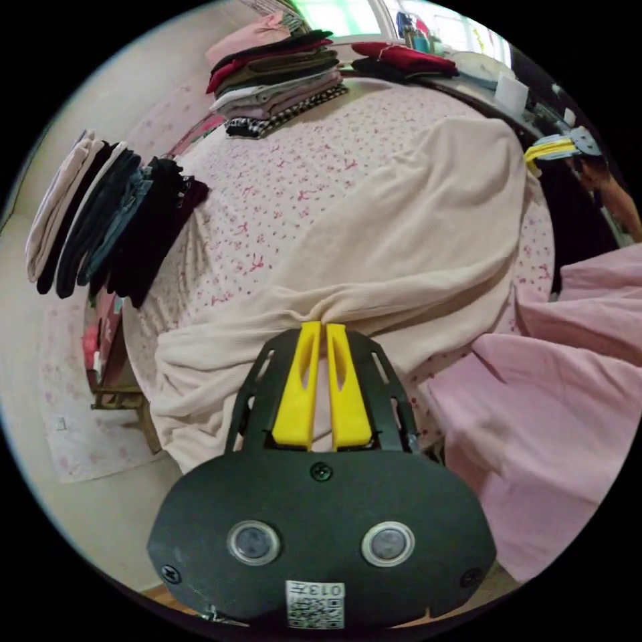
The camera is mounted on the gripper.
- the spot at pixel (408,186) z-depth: 0.237 m
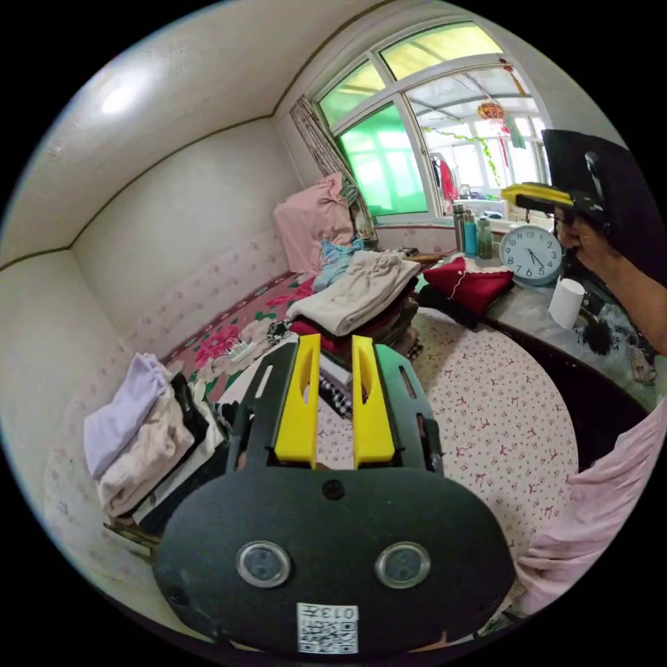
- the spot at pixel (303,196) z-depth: 1.742 m
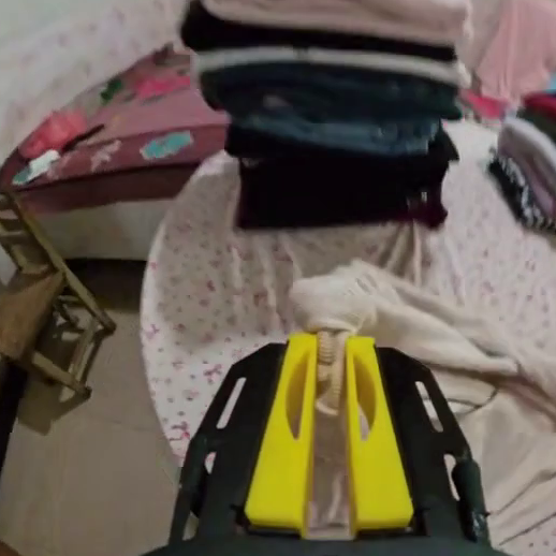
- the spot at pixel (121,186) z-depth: 1.127 m
